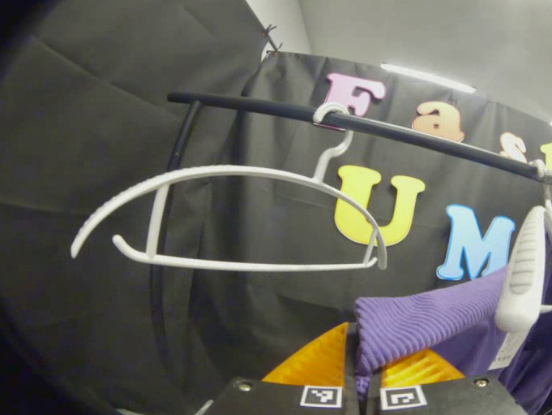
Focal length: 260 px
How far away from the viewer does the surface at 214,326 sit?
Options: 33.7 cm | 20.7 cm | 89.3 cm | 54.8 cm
89.3 cm
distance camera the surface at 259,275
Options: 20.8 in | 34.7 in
34.7 in
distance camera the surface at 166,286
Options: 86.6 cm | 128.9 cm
86.6 cm
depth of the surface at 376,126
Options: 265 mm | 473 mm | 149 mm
265 mm
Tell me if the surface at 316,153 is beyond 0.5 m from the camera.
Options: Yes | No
Yes
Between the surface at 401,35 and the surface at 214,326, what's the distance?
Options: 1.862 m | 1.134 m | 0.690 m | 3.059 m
3.059 m
